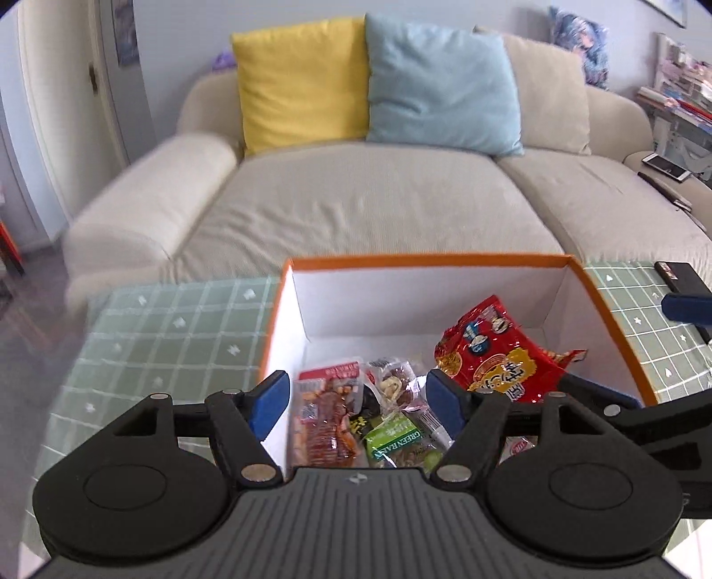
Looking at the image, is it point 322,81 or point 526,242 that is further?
point 322,81

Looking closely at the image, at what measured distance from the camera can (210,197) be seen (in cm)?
72.0

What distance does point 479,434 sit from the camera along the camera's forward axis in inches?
2.91

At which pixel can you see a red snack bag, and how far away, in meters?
[499, 356], 0.252 meters

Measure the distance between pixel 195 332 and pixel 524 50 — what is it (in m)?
1.167

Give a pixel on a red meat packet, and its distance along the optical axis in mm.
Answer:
[325, 414], 261 mm

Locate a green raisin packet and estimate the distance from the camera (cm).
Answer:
[396,439], 24.1 cm

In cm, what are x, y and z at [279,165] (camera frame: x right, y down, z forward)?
(-19.4, -32.8, 75.9)

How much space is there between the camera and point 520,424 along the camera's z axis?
86mm

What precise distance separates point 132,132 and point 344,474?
2818mm

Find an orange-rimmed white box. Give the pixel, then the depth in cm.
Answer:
(423, 261), 29.9 cm

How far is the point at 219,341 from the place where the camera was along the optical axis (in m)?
0.377

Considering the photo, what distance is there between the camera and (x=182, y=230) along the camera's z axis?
1.963 feet

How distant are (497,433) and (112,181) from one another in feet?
9.396

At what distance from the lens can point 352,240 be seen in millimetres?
522

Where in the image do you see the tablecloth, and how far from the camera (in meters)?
(169,330), 0.391 meters

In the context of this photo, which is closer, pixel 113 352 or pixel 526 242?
pixel 113 352

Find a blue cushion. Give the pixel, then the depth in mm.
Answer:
(441, 85), 731 mm

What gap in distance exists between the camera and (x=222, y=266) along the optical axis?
1.655 ft

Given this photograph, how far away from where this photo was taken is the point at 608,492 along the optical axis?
0.043 meters

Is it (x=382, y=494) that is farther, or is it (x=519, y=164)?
(x=519, y=164)

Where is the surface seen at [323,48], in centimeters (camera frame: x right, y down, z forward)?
(-9.4, -68.9, 72.7)

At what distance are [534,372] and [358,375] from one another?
0.146m
